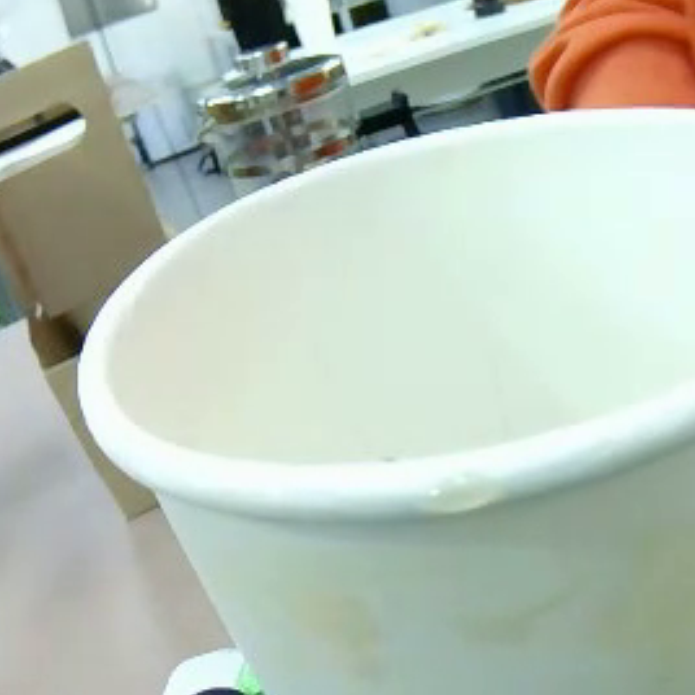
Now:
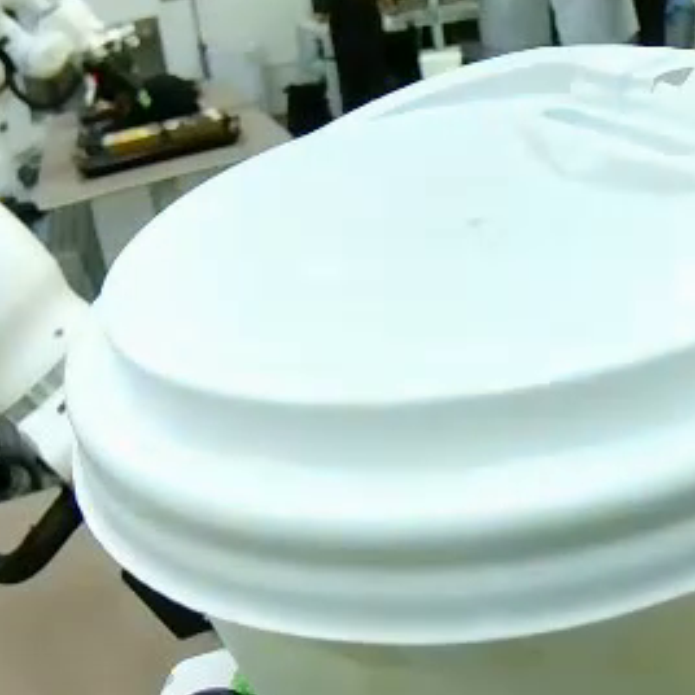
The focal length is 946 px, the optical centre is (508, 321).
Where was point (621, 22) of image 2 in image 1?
out of view
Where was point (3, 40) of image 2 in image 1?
out of view
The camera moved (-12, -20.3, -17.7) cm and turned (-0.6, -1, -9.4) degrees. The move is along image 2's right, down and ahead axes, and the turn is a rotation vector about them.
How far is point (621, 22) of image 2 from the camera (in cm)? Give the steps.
In image 1: out of view, so can't triangulate
Estimated depth ≈ 312.3 cm
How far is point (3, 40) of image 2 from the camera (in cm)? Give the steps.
In image 1: out of view, so can't triangulate
Estimated depth ≈ 197.8 cm
